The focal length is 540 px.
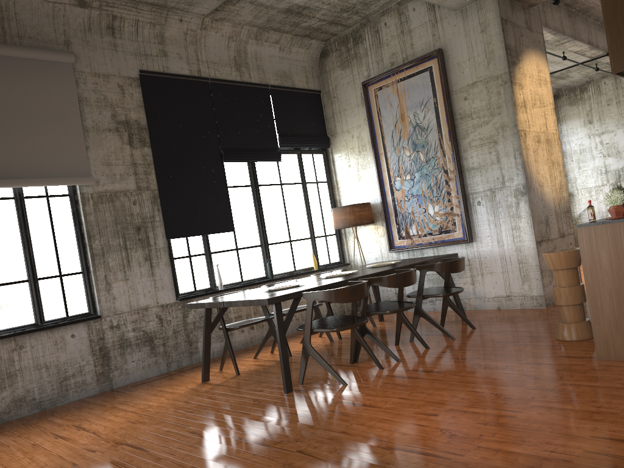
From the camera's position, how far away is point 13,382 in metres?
6.38

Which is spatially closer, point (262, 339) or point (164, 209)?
point (164, 209)

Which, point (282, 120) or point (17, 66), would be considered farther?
point (282, 120)

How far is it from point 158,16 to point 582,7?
27.1ft

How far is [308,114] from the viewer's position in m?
10.3

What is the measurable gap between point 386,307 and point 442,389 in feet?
5.80

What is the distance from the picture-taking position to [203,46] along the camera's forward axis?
8.73 m

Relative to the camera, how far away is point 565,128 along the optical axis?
59.2ft

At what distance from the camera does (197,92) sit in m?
8.59

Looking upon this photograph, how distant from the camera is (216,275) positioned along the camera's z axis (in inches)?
338

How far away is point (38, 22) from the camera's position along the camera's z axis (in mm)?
6993

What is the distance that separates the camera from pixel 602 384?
431 centimetres

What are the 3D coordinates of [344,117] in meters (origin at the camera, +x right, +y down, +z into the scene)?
(0.62, -2.54, 10.23)

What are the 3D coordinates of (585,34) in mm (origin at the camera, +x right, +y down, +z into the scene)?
(5682, -4501, 11204)

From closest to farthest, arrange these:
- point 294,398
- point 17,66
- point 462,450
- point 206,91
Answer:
point 462,450 → point 294,398 → point 17,66 → point 206,91

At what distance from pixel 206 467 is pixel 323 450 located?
0.86 meters

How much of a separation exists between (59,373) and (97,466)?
2831 millimetres

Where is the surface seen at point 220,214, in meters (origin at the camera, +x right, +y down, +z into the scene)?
(-1.47, -0.60, 8.65)

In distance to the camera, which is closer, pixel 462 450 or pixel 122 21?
pixel 462 450

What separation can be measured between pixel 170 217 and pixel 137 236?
62 centimetres

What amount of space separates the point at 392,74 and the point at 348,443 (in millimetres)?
7032

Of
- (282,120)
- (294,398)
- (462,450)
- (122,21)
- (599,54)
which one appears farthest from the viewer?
(599,54)

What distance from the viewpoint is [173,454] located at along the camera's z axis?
4.29 meters
